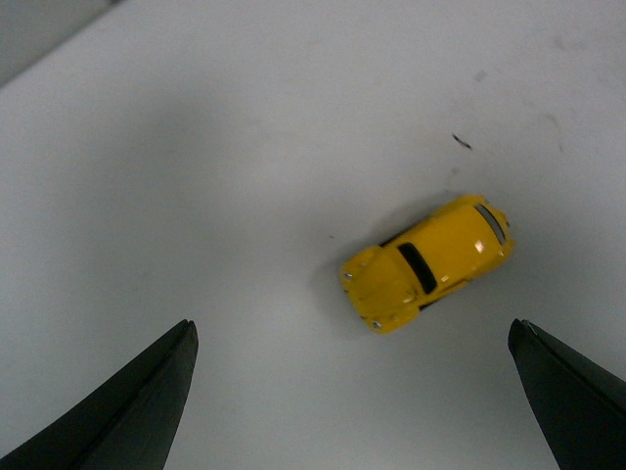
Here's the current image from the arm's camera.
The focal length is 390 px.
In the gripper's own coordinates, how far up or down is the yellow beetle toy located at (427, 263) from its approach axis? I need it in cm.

Down: 3.9 centimetres.

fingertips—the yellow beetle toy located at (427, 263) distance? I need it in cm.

About 10.8 centimetres.

